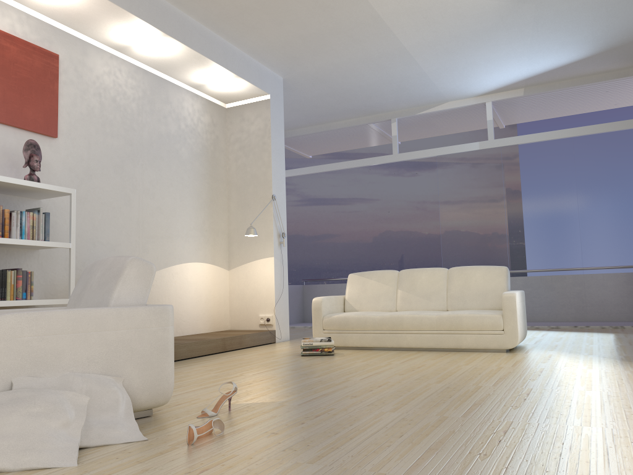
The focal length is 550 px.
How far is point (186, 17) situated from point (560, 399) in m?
5.04

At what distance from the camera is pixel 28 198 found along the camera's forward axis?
4775 mm

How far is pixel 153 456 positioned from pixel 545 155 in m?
7.46

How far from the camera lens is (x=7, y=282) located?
13.6ft

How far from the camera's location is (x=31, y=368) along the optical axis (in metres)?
2.39

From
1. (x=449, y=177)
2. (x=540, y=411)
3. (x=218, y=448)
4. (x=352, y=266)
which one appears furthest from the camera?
(x=352, y=266)

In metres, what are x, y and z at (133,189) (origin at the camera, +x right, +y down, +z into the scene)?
(-1.97, -0.52, 5.90)

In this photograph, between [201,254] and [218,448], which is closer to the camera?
[218,448]

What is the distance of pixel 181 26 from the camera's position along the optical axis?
5701 millimetres

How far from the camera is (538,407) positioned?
9.20ft

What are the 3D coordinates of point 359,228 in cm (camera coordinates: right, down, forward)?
(110, -23, 1403)

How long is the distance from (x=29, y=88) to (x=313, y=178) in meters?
9.40

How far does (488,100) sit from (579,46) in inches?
69.4

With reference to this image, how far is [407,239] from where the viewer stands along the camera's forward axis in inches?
563

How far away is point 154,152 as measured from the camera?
20.4 ft

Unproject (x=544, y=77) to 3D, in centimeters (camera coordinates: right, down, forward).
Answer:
(328, -229, 786)

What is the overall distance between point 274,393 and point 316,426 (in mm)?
914

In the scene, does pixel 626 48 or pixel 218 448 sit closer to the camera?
pixel 218 448

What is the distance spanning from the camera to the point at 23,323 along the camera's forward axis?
239cm

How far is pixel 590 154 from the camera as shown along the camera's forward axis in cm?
781

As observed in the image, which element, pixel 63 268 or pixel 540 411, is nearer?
pixel 540 411

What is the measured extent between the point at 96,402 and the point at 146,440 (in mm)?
308

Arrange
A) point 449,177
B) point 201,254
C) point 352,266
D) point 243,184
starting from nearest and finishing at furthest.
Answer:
point 201,254 → point 243,184 → point 449,177 → point 352,266
